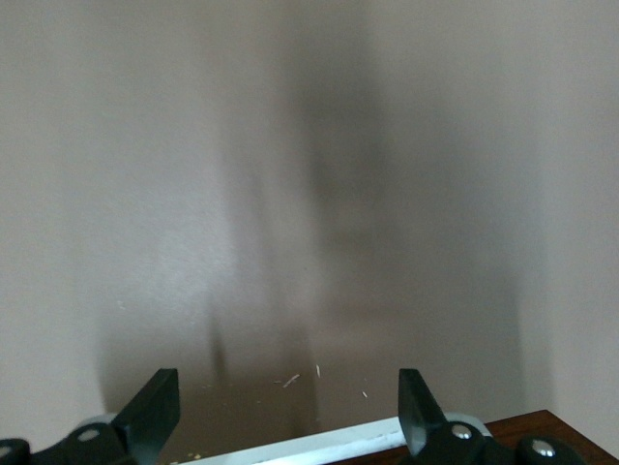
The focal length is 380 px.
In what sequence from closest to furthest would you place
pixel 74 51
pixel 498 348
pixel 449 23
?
pixel 74 51 → pixel 449 23 → pixel 498 348

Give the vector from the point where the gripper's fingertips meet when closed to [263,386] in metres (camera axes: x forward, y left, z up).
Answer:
(0.149, 0.031, -0.063)

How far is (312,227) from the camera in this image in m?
0.307

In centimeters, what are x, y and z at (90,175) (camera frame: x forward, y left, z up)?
(28.2, 16.8, 4.6)

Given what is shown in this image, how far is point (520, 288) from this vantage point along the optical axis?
13.12 inches

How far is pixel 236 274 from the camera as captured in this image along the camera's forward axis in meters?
0.302

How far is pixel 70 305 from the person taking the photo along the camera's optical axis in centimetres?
28.8

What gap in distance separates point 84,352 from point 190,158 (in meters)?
0.173

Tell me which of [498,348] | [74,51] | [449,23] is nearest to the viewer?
[74,51]

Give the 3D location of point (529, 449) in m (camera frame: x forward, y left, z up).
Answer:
(0.094, -0.055, -0.054)

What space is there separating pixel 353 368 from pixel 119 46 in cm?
31.5

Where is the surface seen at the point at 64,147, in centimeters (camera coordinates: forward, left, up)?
(27.8, 18.6, 6.7)

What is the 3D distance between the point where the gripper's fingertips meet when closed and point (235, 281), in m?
0.150

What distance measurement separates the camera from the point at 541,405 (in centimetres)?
34.6

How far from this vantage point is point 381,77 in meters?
0.303

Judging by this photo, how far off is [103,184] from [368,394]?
27.7 cm

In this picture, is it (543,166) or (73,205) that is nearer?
(73,205)

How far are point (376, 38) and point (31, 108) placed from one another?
0.878 feet

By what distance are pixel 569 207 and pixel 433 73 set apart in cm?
17.1

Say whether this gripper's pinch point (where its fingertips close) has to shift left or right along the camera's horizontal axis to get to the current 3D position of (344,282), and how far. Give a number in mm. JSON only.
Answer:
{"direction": "right", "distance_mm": 37}

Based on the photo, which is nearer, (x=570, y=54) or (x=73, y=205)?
(x=73, y=205)

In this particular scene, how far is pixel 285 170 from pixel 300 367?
0.537 ft

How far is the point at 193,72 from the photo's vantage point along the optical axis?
0.285 m

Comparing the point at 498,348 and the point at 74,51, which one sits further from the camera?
the point at 498,348

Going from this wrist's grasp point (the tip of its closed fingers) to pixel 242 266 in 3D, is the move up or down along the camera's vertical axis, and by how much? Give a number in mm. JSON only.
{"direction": "up", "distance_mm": 38}

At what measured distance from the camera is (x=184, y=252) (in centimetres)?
29.6

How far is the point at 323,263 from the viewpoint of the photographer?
12.22 inches
